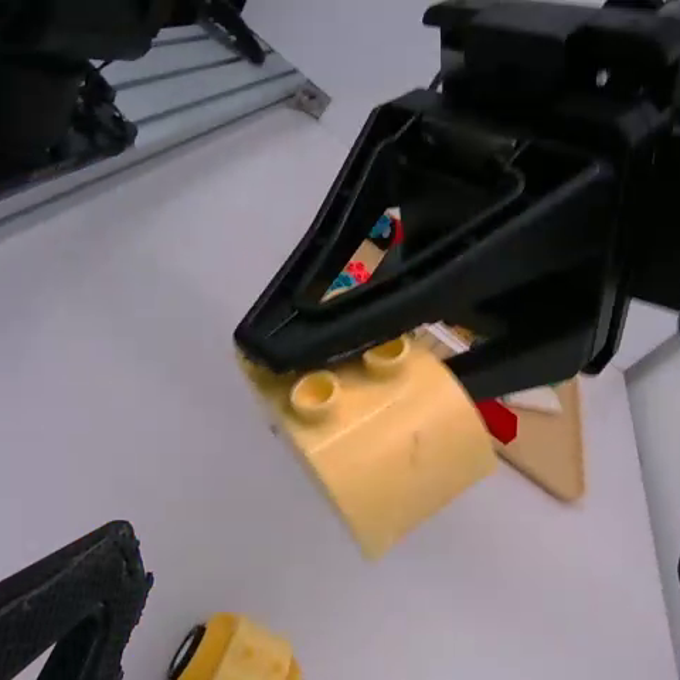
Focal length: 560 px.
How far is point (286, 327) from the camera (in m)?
0.11
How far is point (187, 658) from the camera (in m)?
0.26
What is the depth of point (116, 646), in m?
0.09
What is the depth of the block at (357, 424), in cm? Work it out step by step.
Real size ≈ 3.2 cm
Edges: (304, 462), (444, 364)
Size in the image = √((444 - 304)² + (462 - 364)²) = 171 px
Depth = focal length · real size / size in the image = 560 · 3.2 / 171 = 10.5 cm
